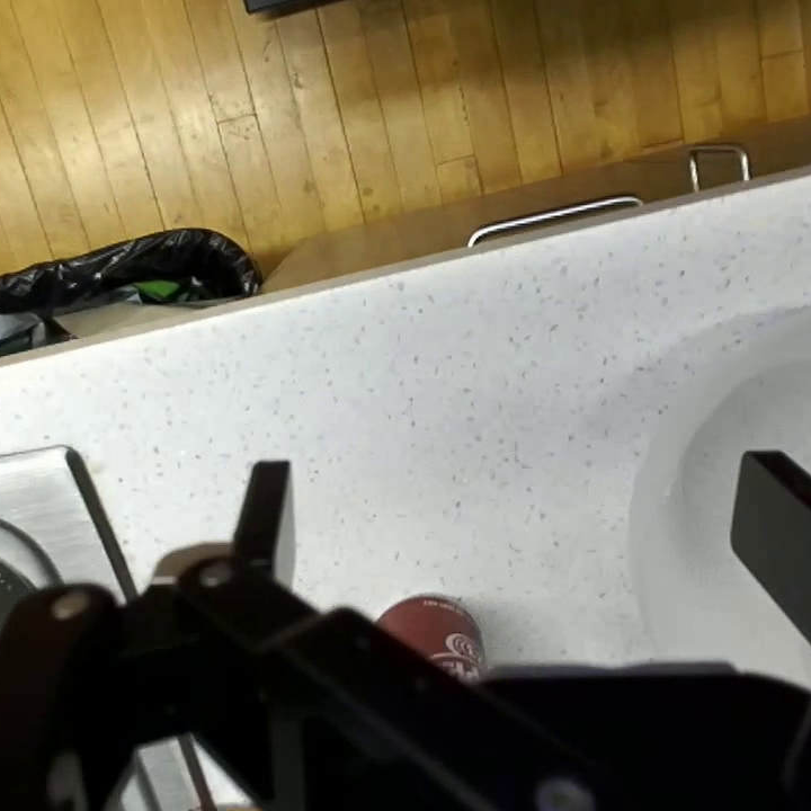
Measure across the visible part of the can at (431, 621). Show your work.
Actual span ~ 4.9 cm
Endpoints: (399, 600), (485, 658)
Span in the image = sqrt((485 - 399)**2 + (658 - 600)**2) = 104 px
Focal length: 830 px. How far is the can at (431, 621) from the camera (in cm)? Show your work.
Depth = focal length * actual span / span in the image = 830 * 4.9 / 104 = 39.1 cm
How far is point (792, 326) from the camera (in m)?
0.367
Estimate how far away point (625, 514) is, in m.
0.397
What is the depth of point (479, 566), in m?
0.407
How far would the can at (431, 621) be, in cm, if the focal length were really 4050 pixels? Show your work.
Depth = focal length * actual span / span in the image = 4050 * 4.9 / 104 = 190.8 cm
